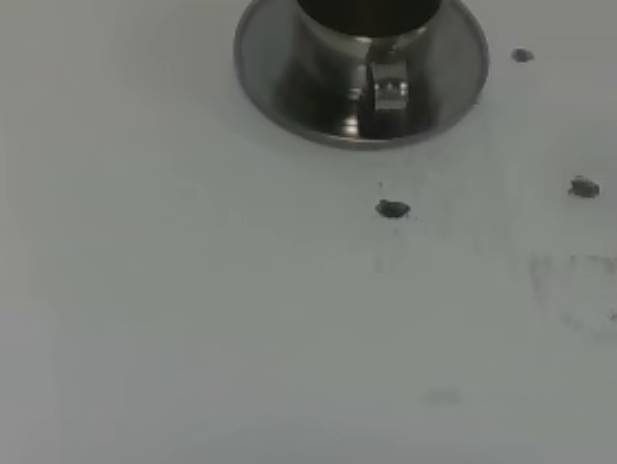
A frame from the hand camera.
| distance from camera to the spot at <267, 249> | 474 millimeters |
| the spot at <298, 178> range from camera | 496 millimeters |
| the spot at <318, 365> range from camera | 443 millimeters |
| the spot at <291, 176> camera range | 497 millimeters |
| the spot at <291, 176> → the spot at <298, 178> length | 3 millimeters |
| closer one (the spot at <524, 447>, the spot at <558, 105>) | the spot at <524, 447> |
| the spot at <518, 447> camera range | 425 millimeters |
